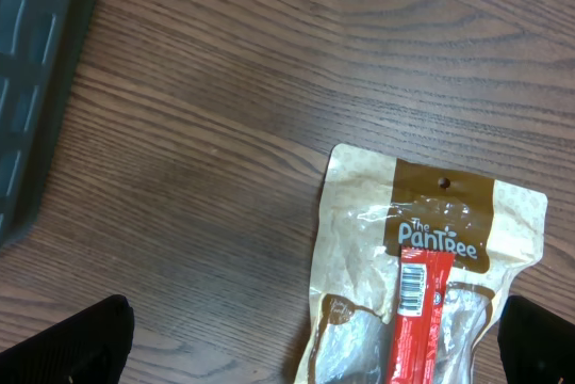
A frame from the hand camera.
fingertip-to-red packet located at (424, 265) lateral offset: right 0.07 metres
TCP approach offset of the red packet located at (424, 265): 0.10 metres
